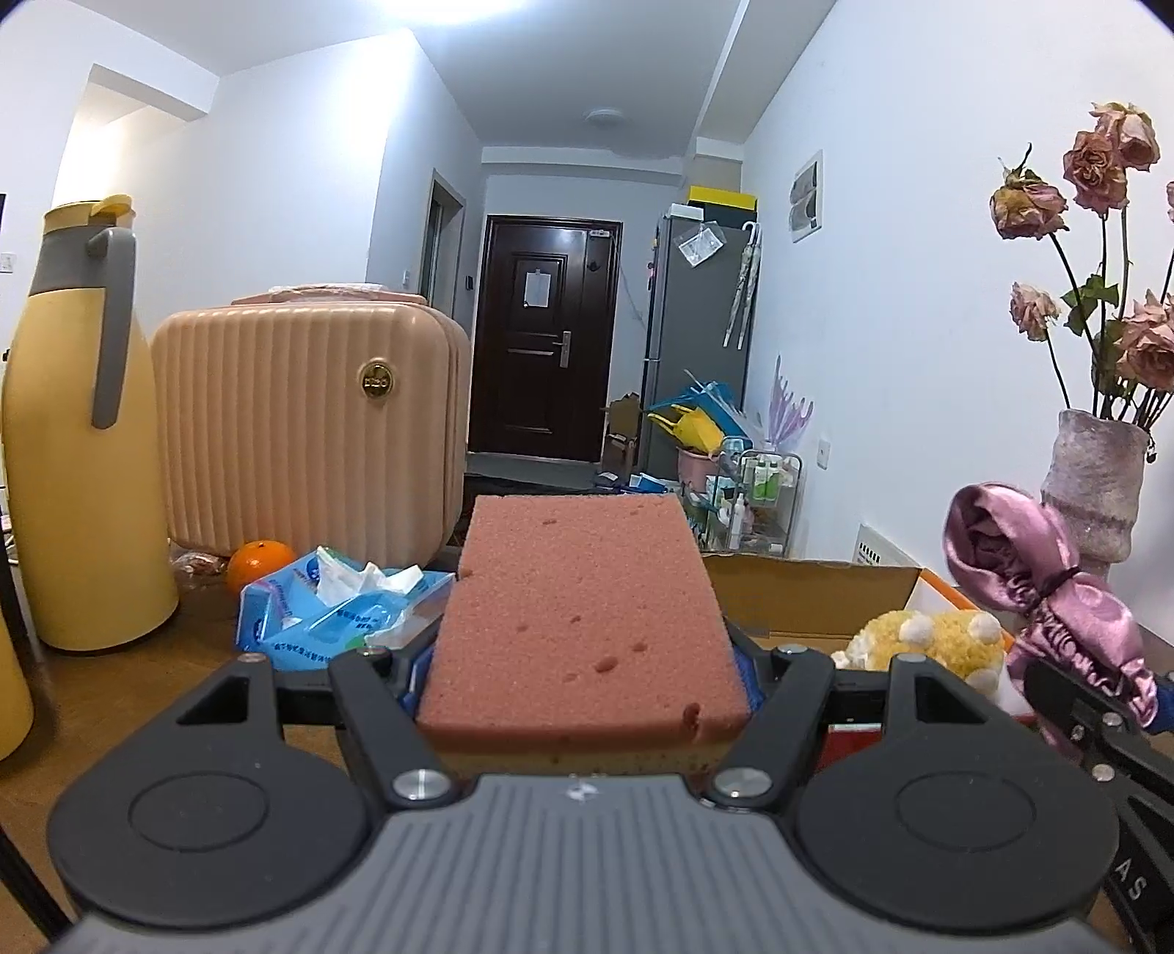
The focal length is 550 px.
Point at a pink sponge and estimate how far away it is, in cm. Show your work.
Position in the image: (581, 608)
Opposite edges: (438, 633), (728, 634)
Size in the image = √((728 − 438)² + (634 − 633)²) = 290 px
Real size ≈ 6.5 cm
Distance = focal length × real size / size in the image = 550 × 6.5 / 290 = 12.3 cm
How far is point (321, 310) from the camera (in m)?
0.376
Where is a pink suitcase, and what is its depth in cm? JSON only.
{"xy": [307, 424], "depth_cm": 39.5}
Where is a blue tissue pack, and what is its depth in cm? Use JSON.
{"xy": [332, 616], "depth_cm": 29.6}
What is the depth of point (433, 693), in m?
0.101
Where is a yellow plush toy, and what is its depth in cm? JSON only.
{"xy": [933, 637], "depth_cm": 24.3}
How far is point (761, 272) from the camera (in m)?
2.686
